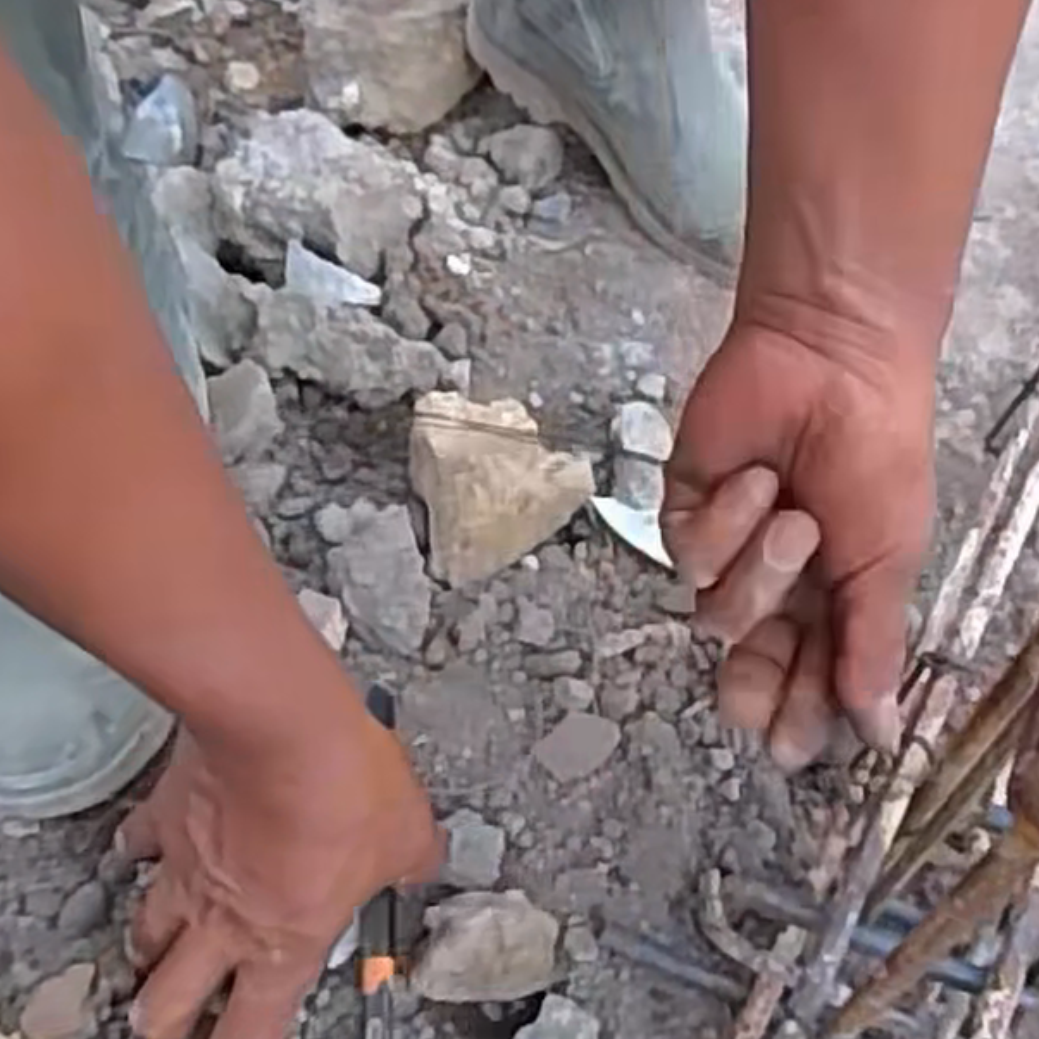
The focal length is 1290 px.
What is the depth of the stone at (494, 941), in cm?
51.6
